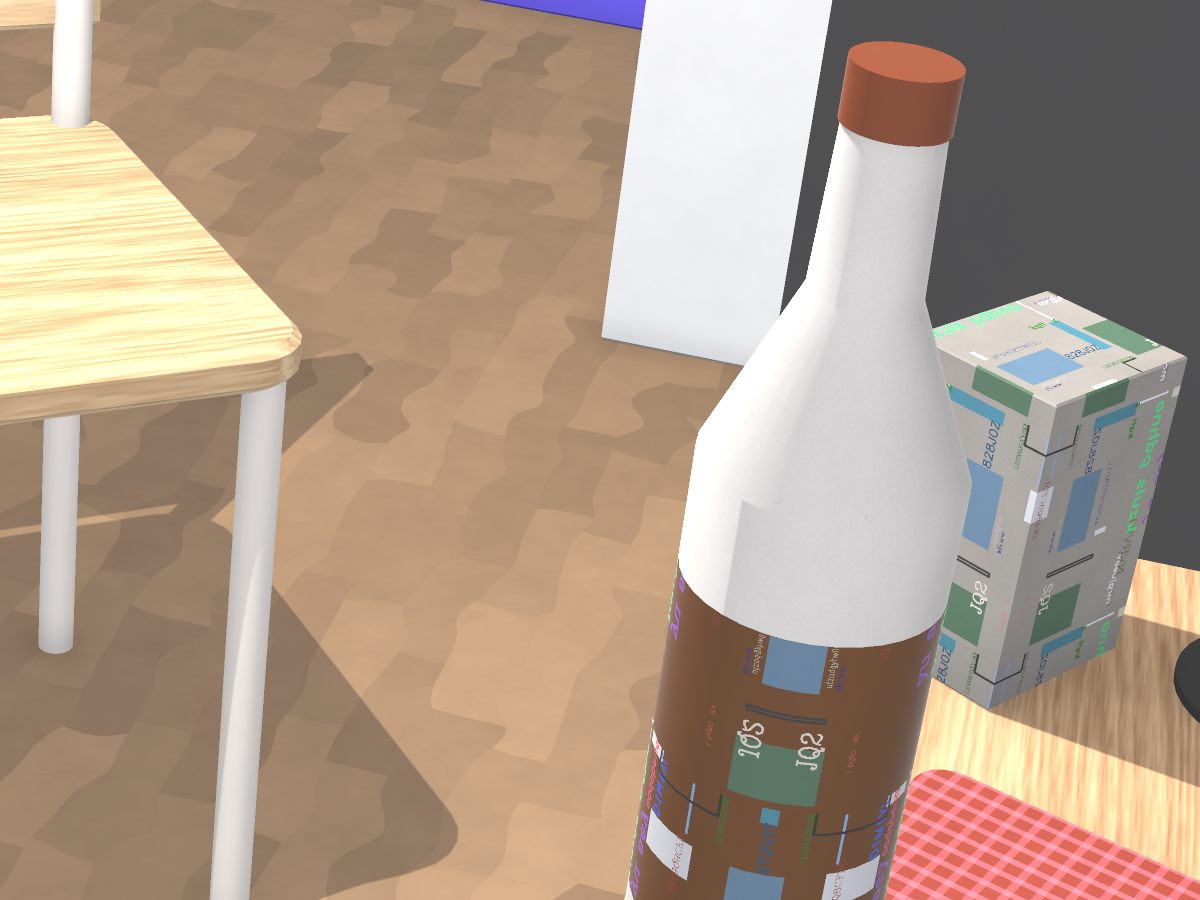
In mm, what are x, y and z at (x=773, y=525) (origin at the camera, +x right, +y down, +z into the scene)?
(45, 20, 683)

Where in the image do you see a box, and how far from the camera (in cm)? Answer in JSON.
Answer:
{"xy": [1048, 487], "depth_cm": 92.1}

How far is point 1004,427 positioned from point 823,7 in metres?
1.725

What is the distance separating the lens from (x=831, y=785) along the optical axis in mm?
717

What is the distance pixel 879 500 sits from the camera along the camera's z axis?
26.72 inches

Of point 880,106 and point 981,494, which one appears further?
point 981,494

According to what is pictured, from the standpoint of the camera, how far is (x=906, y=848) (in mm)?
876

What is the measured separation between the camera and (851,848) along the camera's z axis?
732 millimetres

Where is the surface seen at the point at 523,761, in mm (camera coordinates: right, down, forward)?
(-61, 249, 2080)

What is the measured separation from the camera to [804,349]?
680 millimetres

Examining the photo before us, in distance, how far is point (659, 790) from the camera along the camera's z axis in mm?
743

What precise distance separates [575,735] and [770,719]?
1.426 meters

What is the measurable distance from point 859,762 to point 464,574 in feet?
5.326

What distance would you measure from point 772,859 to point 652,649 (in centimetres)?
152.8

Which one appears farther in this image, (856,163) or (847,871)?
(847,871)

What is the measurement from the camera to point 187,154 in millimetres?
3121

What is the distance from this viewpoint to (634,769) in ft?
6.854
